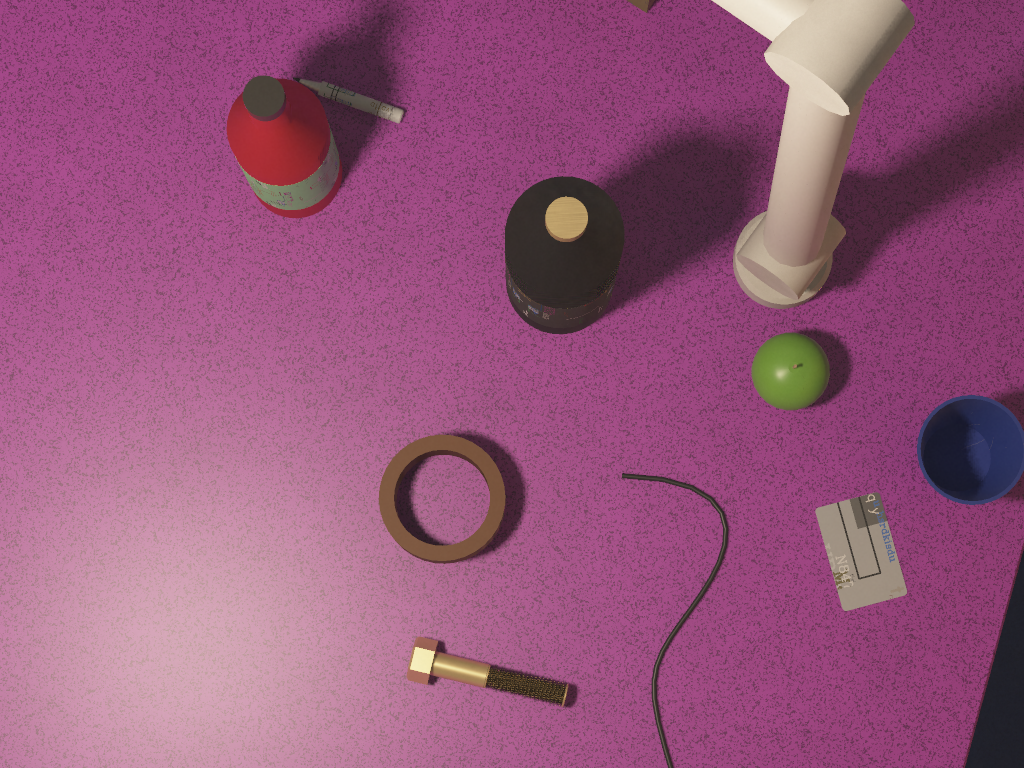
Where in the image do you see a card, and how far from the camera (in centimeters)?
[861, 551], 230.1 centimeters

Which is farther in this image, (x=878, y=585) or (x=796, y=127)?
(x=878, y=585)

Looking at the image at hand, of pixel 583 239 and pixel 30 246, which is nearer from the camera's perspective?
pixel 583 239

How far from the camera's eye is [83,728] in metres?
2.287

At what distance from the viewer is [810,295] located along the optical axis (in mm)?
2292

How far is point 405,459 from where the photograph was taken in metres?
2.262

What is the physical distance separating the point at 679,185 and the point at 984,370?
0.290 metres

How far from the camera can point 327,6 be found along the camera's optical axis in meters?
2.350

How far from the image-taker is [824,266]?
2.291 meters

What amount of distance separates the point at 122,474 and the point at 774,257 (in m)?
0.555

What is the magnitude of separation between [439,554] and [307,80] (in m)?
0.406

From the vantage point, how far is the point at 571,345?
91.34 inches

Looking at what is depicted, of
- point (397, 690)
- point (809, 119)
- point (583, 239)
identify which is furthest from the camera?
point (397, 690)

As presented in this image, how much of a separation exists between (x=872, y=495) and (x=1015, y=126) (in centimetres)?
32.6

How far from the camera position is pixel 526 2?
2351mm

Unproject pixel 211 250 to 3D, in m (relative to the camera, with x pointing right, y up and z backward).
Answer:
(-0.245, 0.109, -2.329)

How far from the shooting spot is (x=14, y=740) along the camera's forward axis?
7.501 feet

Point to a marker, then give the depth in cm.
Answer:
[354, 100], 233.0 cm

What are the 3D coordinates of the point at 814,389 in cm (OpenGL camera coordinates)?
(24.0, -0.4, -226.7)
